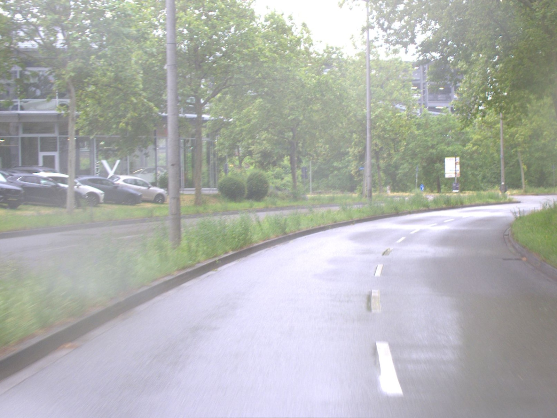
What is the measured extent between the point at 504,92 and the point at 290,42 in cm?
1301

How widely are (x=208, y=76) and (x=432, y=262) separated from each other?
3665 cm

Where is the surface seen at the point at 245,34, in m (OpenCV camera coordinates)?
(-1.52, -8.07, 55.54)

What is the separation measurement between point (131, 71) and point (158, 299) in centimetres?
3168

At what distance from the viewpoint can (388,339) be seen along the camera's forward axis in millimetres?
12039

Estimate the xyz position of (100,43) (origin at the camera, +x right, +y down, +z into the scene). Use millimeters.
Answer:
(-6215, -5720, 41552)

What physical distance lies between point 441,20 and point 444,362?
31.2m

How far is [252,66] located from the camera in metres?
55.4

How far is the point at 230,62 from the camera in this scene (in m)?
57.8

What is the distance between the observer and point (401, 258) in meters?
25.1

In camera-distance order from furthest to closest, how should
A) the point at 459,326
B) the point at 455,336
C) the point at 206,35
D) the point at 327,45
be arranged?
the point at 327,45 > the point at 206,35 > the point at 459,326 > the point at 455,336

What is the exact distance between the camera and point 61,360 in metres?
10.5

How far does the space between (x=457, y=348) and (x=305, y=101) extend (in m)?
58.0

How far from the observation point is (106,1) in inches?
1694

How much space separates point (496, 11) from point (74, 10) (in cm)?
1645

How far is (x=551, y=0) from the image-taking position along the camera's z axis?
120 ft

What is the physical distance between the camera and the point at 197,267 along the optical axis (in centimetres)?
1977

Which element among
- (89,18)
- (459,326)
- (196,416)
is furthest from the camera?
(89,18)

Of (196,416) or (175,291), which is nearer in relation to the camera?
(196,416)

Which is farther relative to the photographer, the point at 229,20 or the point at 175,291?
the point at 229,20

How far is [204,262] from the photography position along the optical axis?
2037 cm

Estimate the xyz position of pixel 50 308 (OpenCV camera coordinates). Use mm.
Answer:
(-2158, 931, 11285)

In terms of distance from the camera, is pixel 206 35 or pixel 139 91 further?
pixel 206 35
